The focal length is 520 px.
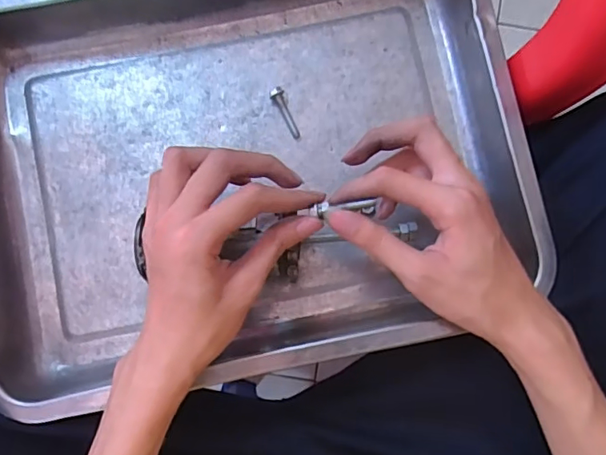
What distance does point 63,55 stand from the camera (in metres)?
0.399

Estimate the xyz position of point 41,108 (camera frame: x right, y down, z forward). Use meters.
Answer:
(-0.200, -0.091, 0.390)

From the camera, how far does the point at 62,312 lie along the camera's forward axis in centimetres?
37.5

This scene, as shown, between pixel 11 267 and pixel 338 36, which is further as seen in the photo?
pixel 338 36

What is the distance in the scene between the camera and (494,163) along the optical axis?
37.6cm

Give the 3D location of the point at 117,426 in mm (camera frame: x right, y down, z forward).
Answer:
(-106, 113, 291)

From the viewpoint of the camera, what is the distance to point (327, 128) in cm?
40.1

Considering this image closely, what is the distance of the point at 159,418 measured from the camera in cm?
29.4

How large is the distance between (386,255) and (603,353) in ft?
0.520

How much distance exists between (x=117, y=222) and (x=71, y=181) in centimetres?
4.7

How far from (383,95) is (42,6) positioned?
0.852 feet

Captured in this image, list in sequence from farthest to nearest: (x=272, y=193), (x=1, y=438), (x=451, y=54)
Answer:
(x=451, y=54), (x=1, y=438), (x=272, y=193)

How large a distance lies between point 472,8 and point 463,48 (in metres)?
0.028

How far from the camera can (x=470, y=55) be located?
383 millimetres

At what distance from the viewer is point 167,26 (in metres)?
0.403

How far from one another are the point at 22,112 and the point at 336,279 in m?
0.272

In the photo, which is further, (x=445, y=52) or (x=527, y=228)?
(x=445, y=52)

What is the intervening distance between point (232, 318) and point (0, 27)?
0.279 m

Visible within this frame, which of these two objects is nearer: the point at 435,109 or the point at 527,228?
the point at 527,228

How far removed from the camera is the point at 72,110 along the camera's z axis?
392 mm

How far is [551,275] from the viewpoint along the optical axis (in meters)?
0.350

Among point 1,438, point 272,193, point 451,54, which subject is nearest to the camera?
point 272,193

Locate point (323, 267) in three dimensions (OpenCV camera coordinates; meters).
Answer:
(0.015, 0.030, 0.389)
